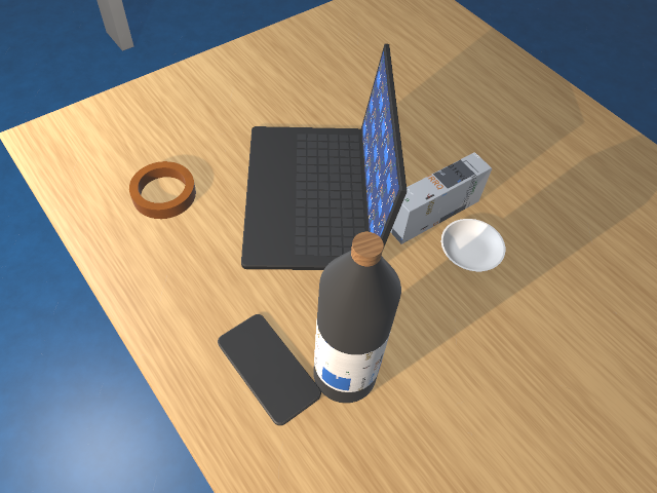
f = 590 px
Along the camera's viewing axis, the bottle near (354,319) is 0.605 meters out.
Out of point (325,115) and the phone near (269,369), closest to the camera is the phone near (269,369).
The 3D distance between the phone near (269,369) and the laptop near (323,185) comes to 0.337 meters.
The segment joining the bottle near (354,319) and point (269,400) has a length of 0.246 meters.
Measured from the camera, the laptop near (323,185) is 0.997 meters away.
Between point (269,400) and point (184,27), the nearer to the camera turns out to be point (269,400).
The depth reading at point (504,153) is 1.078 meters.
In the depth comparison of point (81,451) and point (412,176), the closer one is point (412,176).
